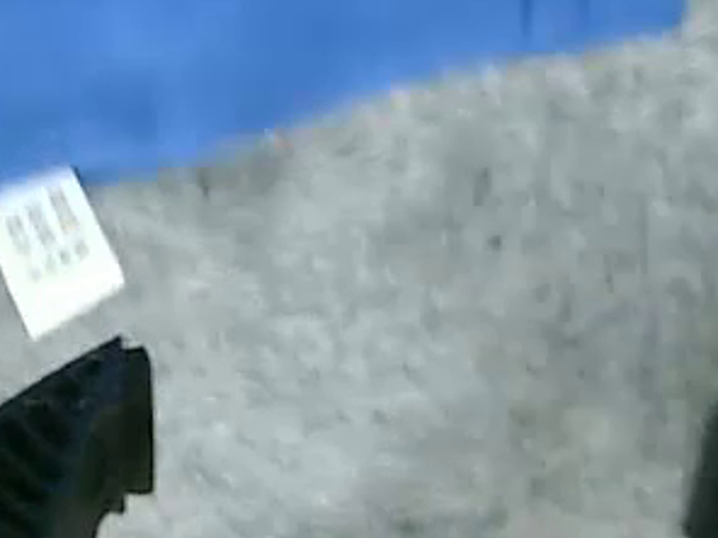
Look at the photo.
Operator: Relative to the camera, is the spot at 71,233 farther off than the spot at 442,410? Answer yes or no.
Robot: no
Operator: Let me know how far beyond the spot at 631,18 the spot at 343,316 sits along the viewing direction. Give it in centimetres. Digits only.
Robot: 3.6
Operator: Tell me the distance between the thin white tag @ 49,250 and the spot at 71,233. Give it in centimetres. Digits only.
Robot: 0.5
